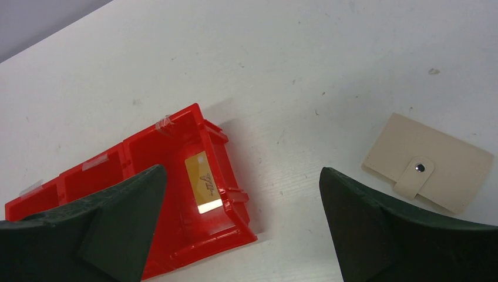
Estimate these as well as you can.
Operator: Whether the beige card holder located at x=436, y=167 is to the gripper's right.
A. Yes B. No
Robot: A. Yes
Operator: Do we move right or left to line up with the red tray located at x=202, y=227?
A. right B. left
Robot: B. left
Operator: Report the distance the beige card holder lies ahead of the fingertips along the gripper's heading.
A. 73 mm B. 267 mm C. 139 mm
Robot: A. 73 mm
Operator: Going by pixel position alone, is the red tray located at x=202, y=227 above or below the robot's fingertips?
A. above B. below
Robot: B. below
